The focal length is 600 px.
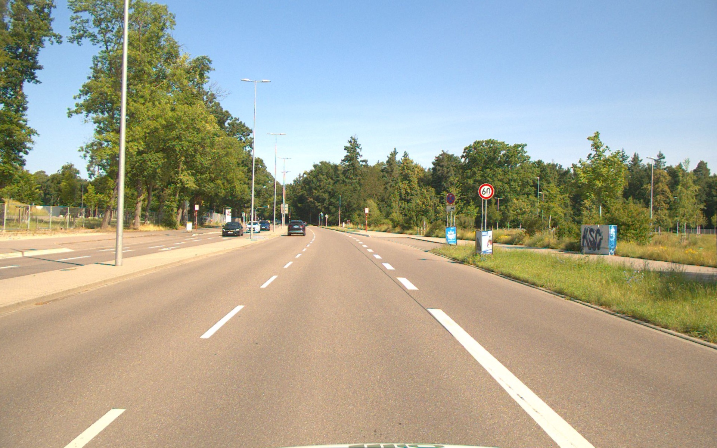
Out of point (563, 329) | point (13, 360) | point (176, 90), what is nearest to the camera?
point (13, 360)

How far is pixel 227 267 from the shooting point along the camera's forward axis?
19.5 m

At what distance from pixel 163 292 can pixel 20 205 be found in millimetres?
55179

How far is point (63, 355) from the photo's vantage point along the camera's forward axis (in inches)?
271

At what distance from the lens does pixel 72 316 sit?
9605 millimetres

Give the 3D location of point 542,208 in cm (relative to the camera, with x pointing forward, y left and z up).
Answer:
(4178, -1232, 80)

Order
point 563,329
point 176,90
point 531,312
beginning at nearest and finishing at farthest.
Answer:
point 563,329 < point 531,312 < point 176,90

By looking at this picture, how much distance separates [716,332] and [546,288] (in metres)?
6.31

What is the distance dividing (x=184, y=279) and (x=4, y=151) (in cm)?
4307

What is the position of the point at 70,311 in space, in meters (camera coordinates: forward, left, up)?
(10.06, 4.90, -1.45)

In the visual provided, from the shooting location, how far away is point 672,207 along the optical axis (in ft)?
185

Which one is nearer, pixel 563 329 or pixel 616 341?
pixel 616 341

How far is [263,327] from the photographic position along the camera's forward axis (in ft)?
28.6

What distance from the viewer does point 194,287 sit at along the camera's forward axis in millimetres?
13769

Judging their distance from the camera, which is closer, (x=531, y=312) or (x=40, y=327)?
(x=40, y=327)

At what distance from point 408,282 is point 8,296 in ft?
29.0

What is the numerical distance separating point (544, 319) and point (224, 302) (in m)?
5.73

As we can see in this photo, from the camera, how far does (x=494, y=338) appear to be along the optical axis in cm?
826

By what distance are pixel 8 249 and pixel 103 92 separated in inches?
1061

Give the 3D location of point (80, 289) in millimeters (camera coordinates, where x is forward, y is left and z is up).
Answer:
(12479, 5882, -1373)

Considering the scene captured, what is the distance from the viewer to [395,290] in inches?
534

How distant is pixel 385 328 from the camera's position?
8.70 meters

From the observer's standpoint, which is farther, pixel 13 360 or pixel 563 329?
pixel 563 329
